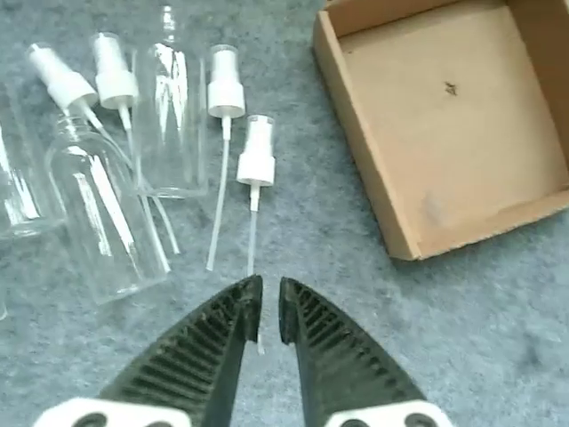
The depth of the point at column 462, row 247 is 10.6 inches.
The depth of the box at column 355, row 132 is 9.5 inches.
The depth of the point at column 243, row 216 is 10.2 inches.
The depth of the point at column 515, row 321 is 10.5 inches.
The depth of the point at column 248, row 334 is 4.6 inches.
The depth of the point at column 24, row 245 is 9.7 inches.
